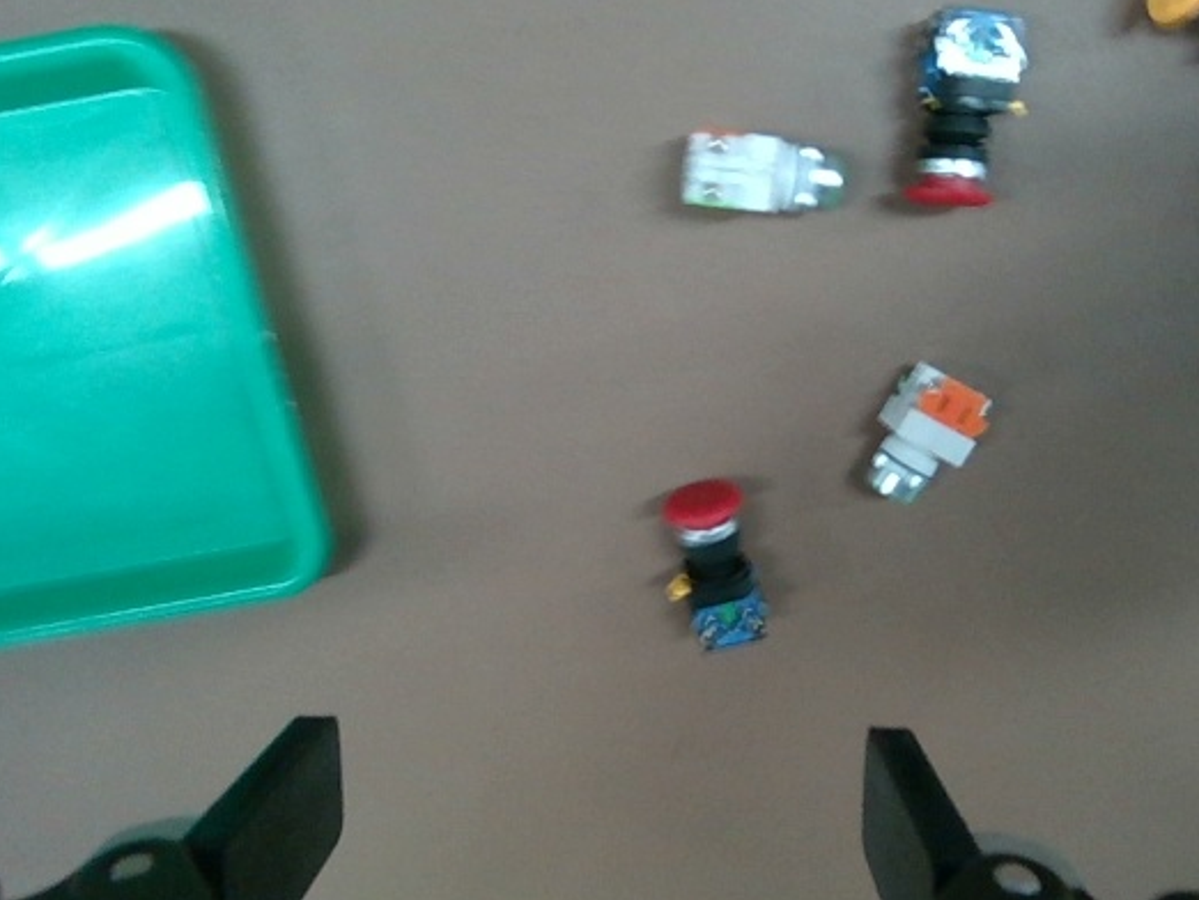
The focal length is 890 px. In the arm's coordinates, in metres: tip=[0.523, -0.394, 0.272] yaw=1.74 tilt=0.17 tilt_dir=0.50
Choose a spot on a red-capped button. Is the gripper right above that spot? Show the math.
Red-capped button: pixel (710, 561)
Going straight down, the gripper lands at: (606, 434)
Gap right in the picture ≈ 0.047 m
Gap up in the picture ≈ -0.058 m
Picture right, in the arm's axes = (cos(yaw), sin(yaw)) = (cos(1.74), sin(1.74)) = (-0.168, 0.986)
Picture up, in the arm's axes = (-sin(yaw), cos(yaw)) = (-0.986, -0.168)
Move = gap right × picture right + gap up × picture up = 0.047 × (-0.168, 0.986) + (-0.058) × (-0.986, -0.168) = (0.049, 0.056) m
New position = tip + move = (0.523, -0.394) + (0.049, 0.056) = (0.572, -0.338) m
Length of the move = √(0.049² + 0.056²) = 0.074 m
Lined up (within 0.02 m)? 0.074 ≥ 0.02, so no
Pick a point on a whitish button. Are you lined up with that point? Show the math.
Whitish button: pixel (929, 428)
Going straight down, the gripper lands at: (606, 434)
Gap right in the picture ≈ 0.147 m
Gap up in the picture ≈ 0.005 m
Picture right, in the arm's axes = (cos(yaw), sin(yaw)) = (cos(1.74), sin(1.74)) = (-0.168, 0.986)
Picture up, in the arm's axes = (-sin(yaw), cos(yaw)) = (-0.986, -0.168)
Move = gap right × picture right + gap up × picture up = 0.147 × (-0.168, 0.986) + 0.005 × (-0.986, -0.168) = (-0.030, 0.144) m
New position = tip + move = (0.523, -0.394) + (-0.030, 0.144) = (0.493, -0.250) m
Length of the move = √((-0.030)² + 0.144²) = 0.147 m
Lined up (within 0.02 m)? 0.147 ≥ 0.02, so no
